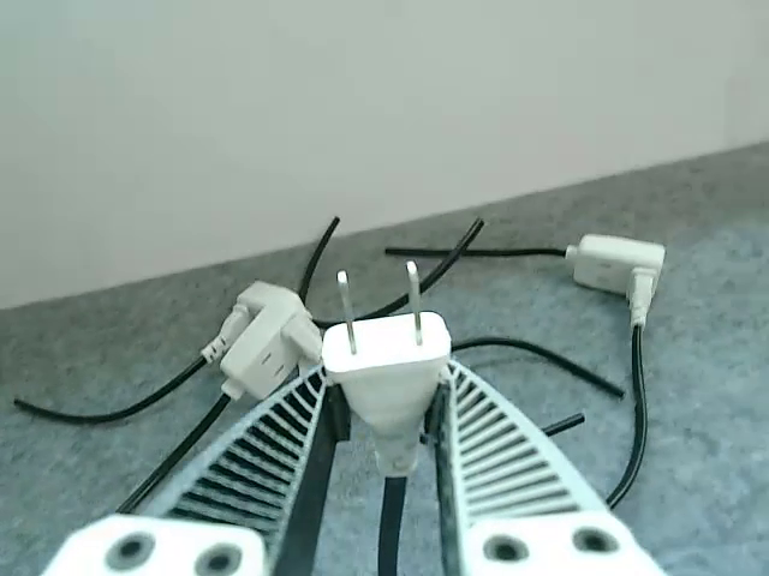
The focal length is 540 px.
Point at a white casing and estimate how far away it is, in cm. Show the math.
Location: (604, 261)
Edge pixels: (609, 291), (618, 237)
Size in pixels = √((618 − 609)² + (291 − 237)²) = 55 px
Actual size ≈ 3.4 cm
Depth = focal length × actual size ÷ size in pixels = 540 × 3.4 ÷ 55 = 33.4 cm
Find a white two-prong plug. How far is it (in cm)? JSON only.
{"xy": [388, 360], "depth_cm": 11.1}
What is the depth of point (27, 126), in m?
0.35
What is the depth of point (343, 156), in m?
0.41
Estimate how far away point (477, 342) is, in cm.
31.0
